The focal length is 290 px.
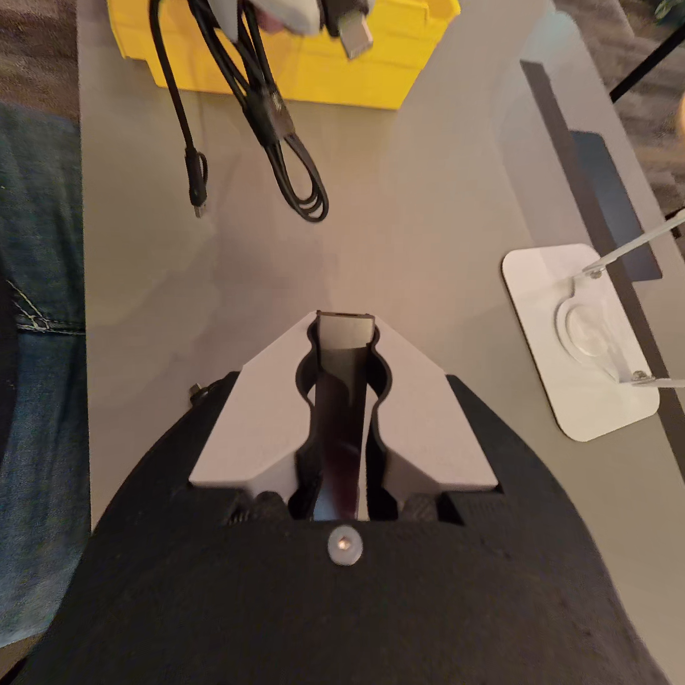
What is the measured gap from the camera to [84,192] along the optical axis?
0.803ft

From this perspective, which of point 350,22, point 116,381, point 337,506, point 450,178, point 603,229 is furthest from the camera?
point 603,229

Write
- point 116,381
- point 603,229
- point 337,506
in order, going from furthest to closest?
point 603,229, point 116,381, point 337,506

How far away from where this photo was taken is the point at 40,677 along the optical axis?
1.54 inches

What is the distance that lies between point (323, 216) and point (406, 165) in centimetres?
19.9

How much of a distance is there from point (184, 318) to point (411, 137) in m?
0.338

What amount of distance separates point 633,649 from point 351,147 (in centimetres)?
39.3

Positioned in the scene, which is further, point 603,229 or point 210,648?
point 603,229

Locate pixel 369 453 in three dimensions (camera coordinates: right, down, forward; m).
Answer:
(0.007, 0.030, 0.078)

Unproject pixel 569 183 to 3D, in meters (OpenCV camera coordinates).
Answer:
(0.326, -0.227, 0.420)

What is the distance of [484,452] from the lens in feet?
0.229

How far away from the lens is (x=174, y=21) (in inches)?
9.36

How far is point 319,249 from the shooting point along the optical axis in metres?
0.290

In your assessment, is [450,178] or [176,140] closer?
[176,140]

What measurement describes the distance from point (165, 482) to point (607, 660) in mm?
78

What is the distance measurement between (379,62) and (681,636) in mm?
650

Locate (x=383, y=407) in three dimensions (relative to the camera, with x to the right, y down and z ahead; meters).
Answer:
(0.012, 0.018, 0.082)

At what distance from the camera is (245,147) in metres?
0.296

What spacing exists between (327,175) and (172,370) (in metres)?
0.247

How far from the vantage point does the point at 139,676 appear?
3.7cm

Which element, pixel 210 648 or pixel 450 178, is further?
pixel 450 178

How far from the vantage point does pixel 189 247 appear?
257 millimetres

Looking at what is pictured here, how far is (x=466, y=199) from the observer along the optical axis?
0.359 meters
